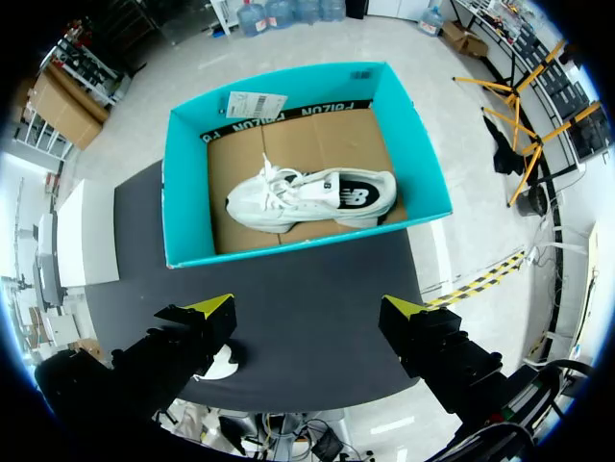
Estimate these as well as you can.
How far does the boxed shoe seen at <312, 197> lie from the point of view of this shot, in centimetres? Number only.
28.4
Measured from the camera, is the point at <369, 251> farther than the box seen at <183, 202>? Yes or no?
Yes.
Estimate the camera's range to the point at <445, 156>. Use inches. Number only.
45.3
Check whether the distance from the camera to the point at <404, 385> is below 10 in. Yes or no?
No.
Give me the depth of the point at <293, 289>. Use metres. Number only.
0.376
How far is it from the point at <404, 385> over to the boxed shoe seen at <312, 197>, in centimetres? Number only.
47.5
